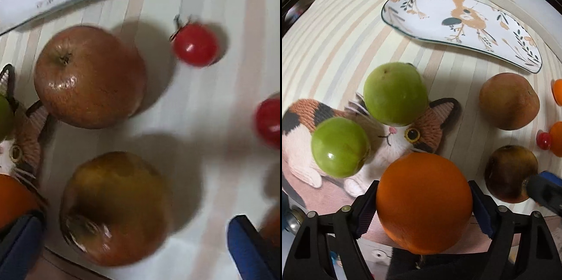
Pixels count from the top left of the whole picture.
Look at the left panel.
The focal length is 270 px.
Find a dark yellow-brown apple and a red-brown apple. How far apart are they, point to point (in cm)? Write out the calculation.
Dark yellow-brown apple: pixel (116, 208), depth ≈ 12.7 cm
Red-brown apple: pixel (90, 76), depth ≈ 12.9 cm
Difference in the image plane ≈ 6.6 cm
Depth difference = 12.9 - 12.7 = 0.2 cm
Straight-line distance = sqrt(difference in the image plane^2 + depth difference^2) = sqrt(6.6^2 + 0.2^2) = 6.6 cm
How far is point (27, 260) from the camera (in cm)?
9.6
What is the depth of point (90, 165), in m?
0.142
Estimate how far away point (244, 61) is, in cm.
15.0
